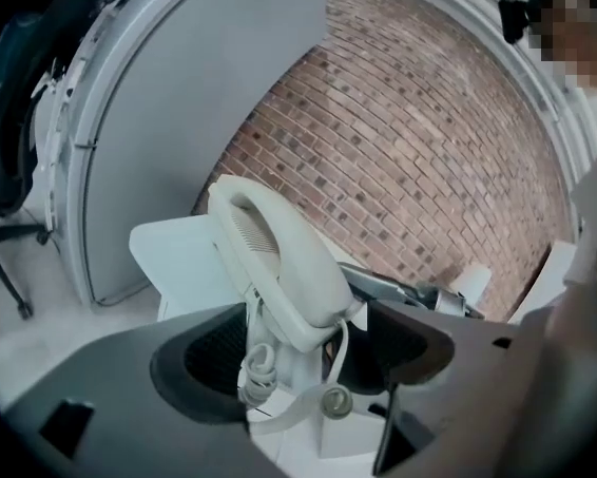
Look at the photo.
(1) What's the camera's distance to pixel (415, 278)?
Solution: 65.3 cm
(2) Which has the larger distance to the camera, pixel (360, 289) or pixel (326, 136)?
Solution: pixel (326, 136)
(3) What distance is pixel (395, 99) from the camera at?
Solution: 46.8 cm
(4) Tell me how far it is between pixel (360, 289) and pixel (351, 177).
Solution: 57.0 cm
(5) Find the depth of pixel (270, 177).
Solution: 65.8 cm
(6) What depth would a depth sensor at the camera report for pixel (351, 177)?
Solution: 59.9 cm
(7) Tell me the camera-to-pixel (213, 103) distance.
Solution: 37.2 cm
